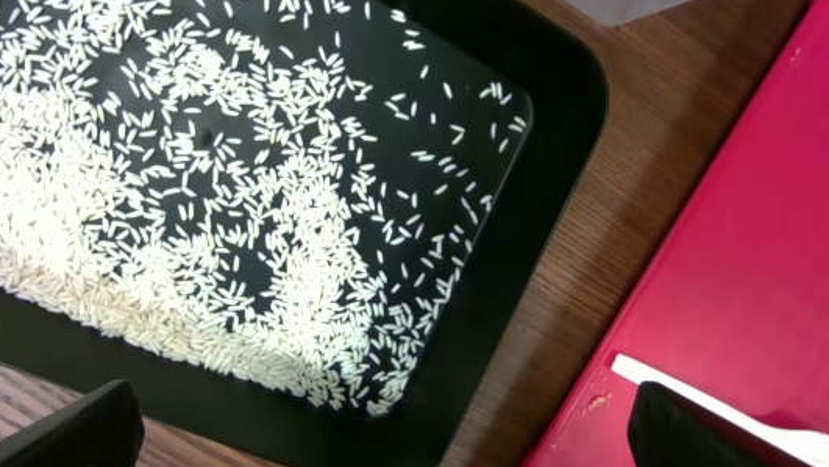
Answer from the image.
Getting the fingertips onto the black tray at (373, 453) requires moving 6 millimeters left, 103 millimeters down and 75 millimeters forward.
